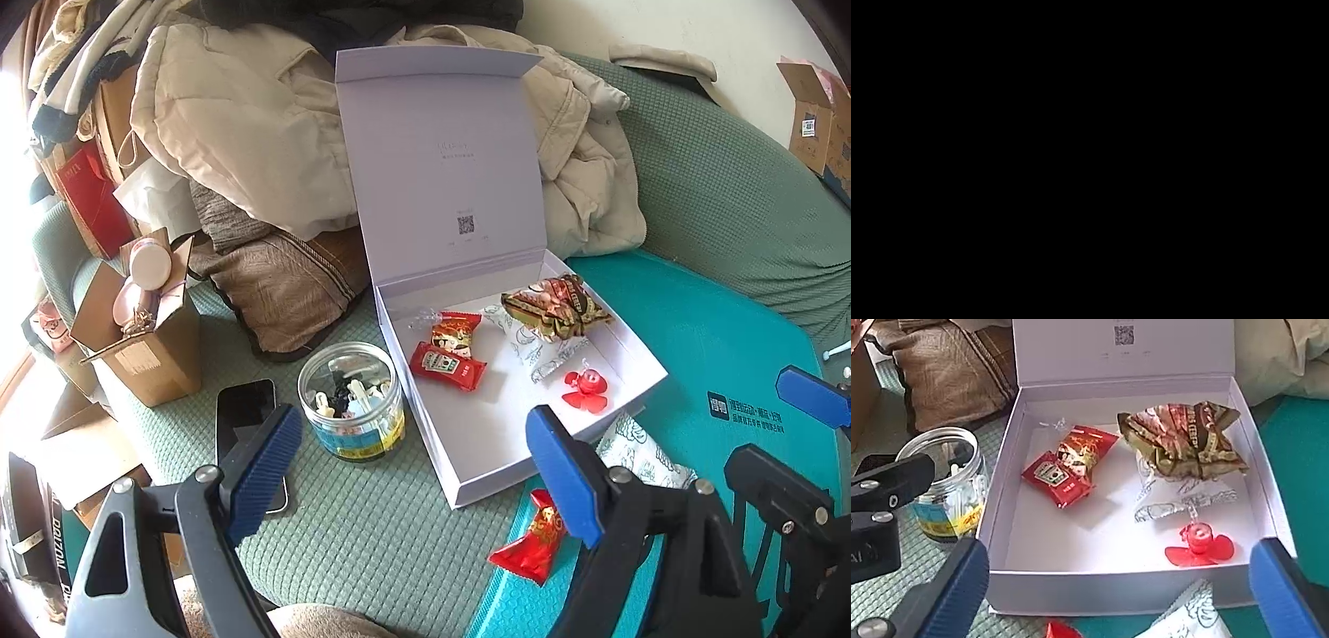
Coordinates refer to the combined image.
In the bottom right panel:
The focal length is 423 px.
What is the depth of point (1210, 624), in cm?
23.5
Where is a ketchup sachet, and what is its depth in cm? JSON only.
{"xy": [1054, 480], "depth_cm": 37.7}
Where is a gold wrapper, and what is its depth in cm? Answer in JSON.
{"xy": [1181, 436], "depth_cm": 31.9}
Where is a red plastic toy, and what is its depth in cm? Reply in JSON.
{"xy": [1201, 545], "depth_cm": 30.7}
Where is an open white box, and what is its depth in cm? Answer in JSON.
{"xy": [1123, 583], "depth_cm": 26.5}
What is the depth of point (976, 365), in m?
0.459
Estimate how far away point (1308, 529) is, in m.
0.339
